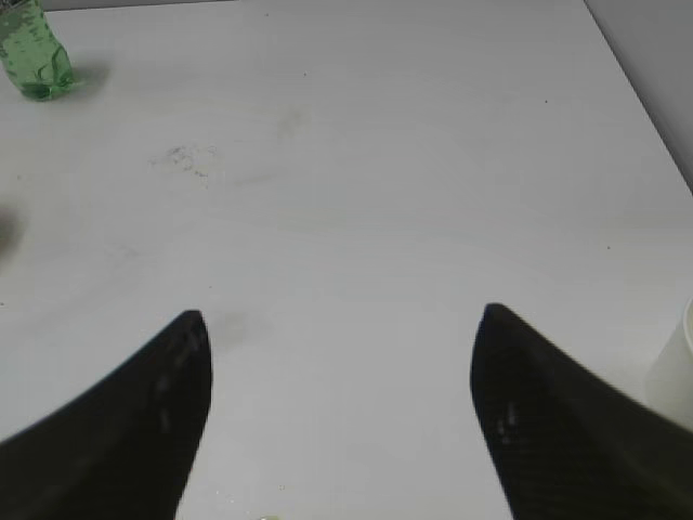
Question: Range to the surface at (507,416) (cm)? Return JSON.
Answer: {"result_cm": 10.4}

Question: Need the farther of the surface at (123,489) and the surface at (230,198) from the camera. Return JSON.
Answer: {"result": "surface at (230,198)"}

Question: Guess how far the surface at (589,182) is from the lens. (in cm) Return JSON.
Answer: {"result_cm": 44.3}

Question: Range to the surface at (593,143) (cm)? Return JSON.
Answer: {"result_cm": 46.9}

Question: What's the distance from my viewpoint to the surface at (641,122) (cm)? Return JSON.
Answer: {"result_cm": 48.3}

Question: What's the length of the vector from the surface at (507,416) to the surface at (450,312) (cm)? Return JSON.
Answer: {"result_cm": 27.6}

